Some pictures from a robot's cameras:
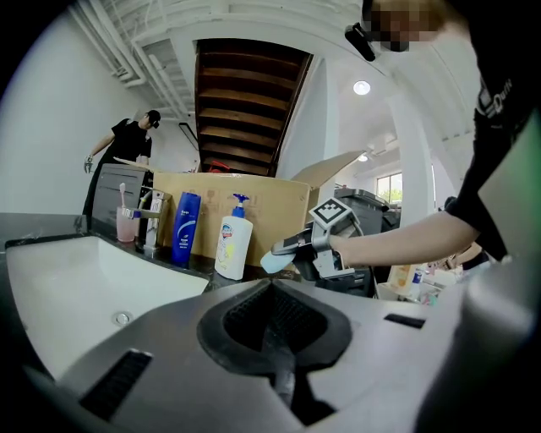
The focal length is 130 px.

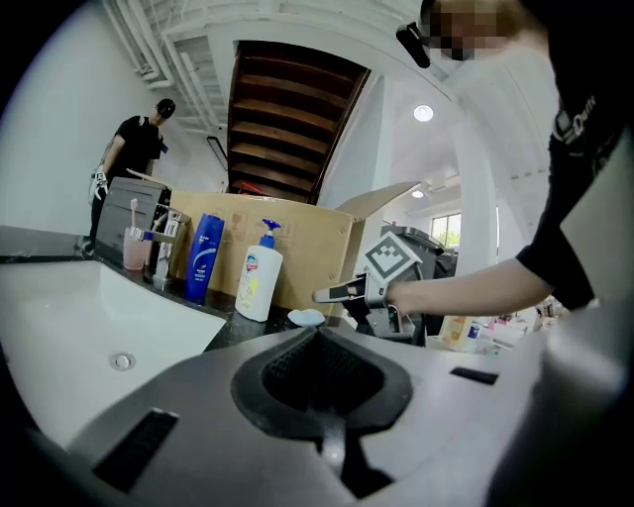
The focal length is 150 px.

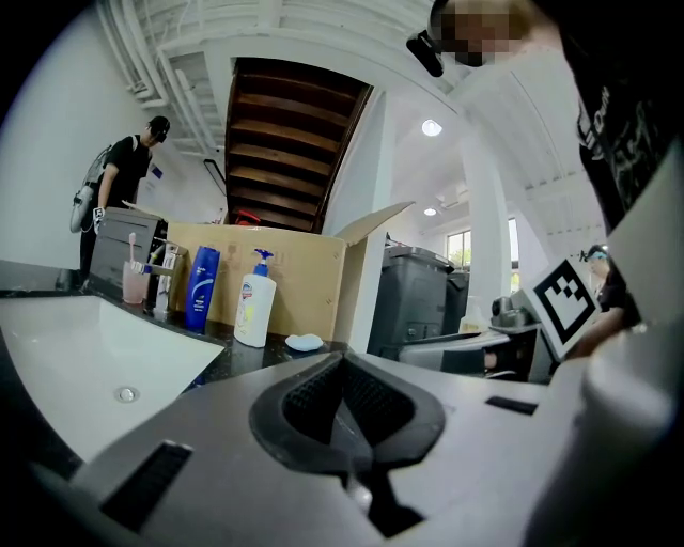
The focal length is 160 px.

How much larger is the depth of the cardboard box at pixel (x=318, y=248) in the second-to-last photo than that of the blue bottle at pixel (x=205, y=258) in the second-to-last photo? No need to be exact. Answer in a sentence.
It's 9 cm farther away.
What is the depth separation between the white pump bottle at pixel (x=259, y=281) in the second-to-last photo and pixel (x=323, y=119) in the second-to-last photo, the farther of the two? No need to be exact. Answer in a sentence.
Pixel (x=323, y=119) in the second-to-last photo is 108 cm farther back.
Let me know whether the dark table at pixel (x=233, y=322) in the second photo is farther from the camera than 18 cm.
Yes.
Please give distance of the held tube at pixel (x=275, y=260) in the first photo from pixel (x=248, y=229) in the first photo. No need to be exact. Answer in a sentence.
The distance is about 10 cm.
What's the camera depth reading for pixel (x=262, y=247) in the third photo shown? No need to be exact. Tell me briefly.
About 37 cm.
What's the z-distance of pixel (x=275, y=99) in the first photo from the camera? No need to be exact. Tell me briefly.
Maybe 133 cm.
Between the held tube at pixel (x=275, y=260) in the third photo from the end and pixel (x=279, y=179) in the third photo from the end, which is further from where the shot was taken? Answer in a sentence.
It's pixel (x=279, y=179) in the third photo from the end.
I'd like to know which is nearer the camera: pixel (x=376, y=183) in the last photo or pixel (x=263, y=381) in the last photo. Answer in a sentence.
It looks like pixel (x=263, y=381) in the last photo is nearer.
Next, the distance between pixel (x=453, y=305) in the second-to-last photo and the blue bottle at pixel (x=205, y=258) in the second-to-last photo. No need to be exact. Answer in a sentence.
The distance is about 48 cm.
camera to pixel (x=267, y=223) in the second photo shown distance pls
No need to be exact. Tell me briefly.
30 cm, roughly.
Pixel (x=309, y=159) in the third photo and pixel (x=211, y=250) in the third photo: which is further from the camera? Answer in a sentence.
Pixel (x=309, y=159) in the third photo is the farther one.
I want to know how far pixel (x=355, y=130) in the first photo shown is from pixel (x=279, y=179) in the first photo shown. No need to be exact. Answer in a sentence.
I'd say 327 cm.
